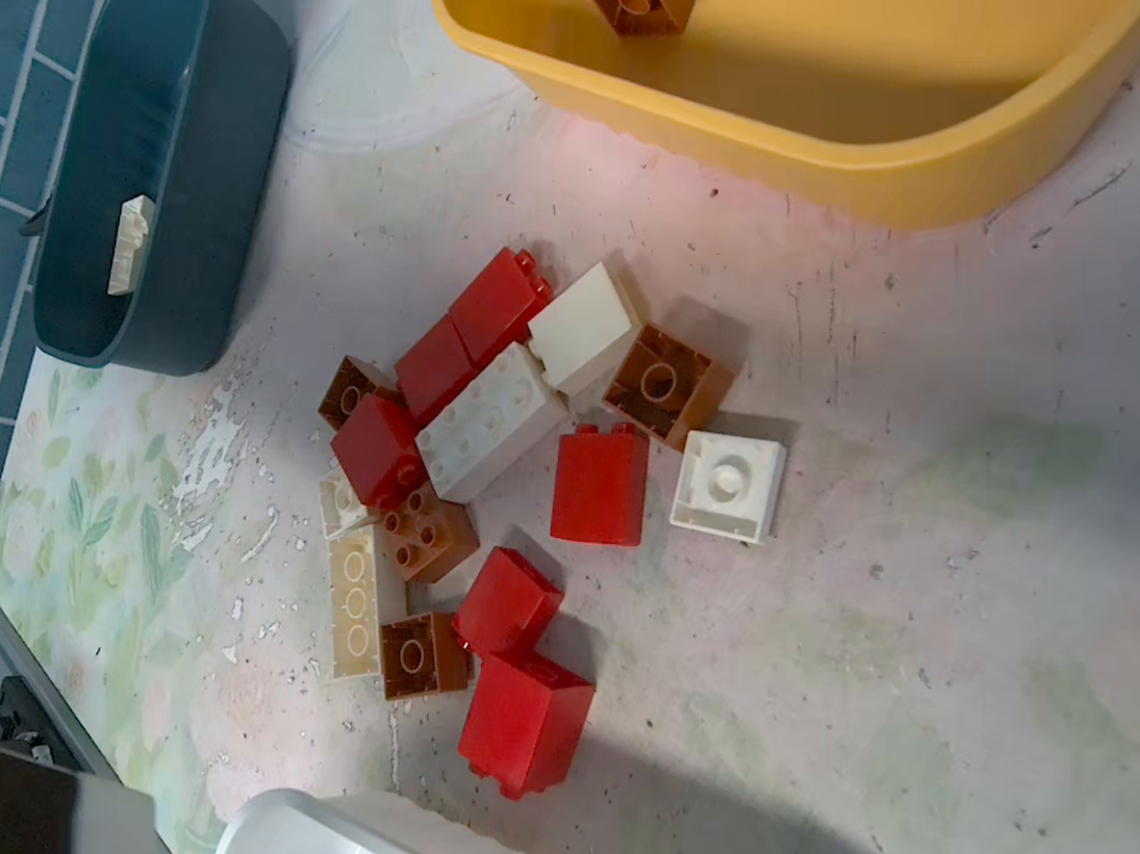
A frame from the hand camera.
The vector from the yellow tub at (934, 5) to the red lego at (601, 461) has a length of 17.7 cm.
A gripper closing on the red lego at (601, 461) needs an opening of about 3.4 cm.
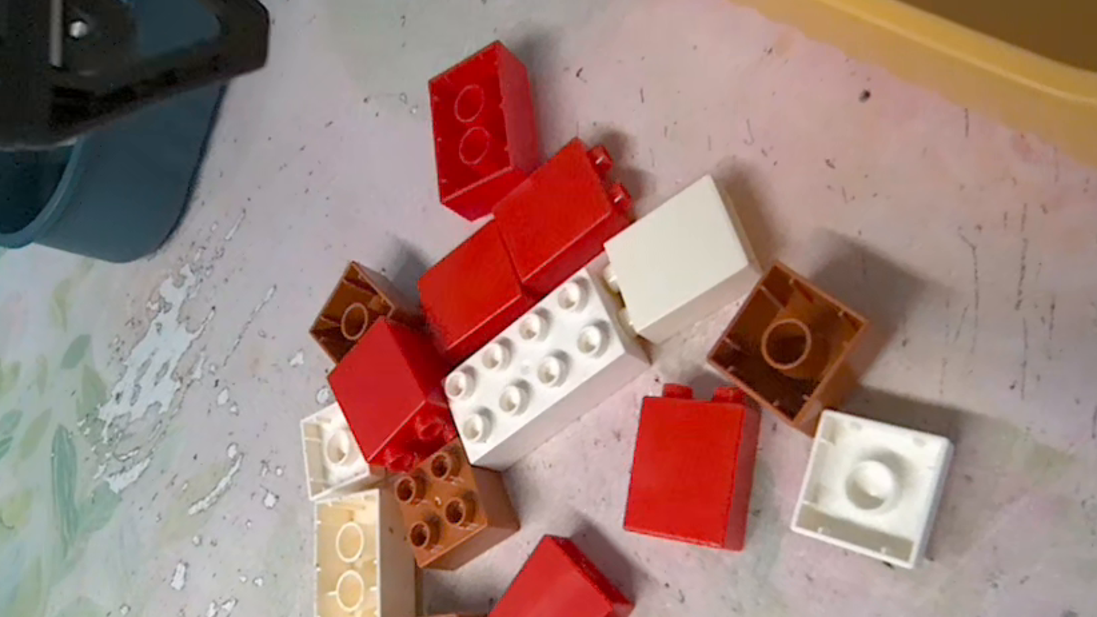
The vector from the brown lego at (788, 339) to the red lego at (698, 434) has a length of 3.5 cm.
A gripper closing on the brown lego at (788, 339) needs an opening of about 3.5 cm.
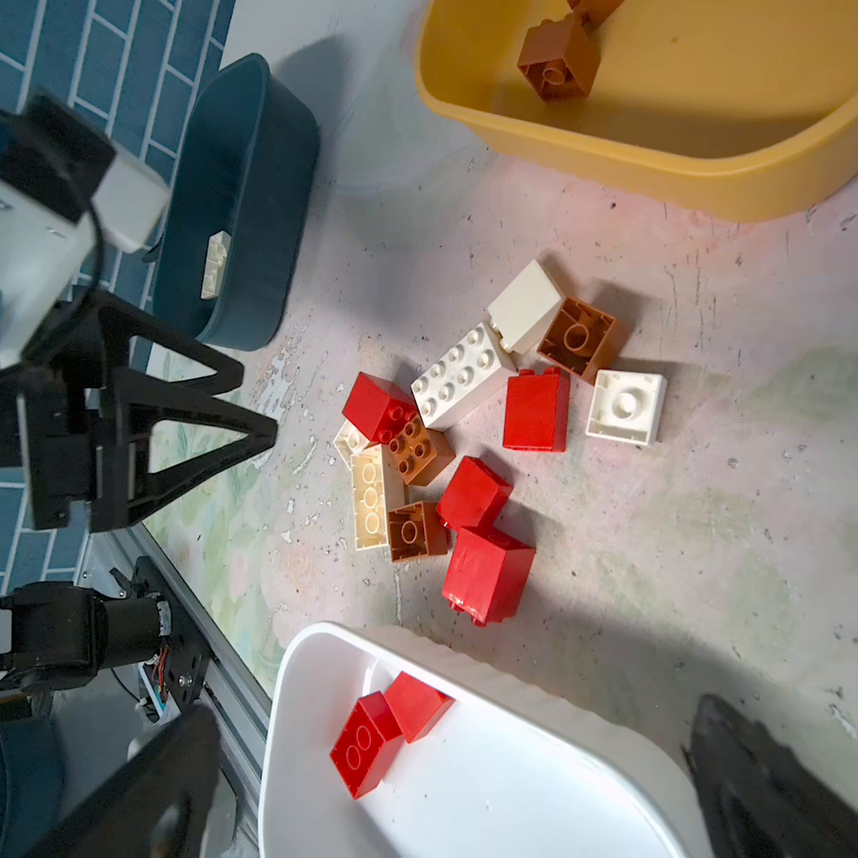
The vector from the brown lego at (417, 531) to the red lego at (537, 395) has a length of 10.7 cm.
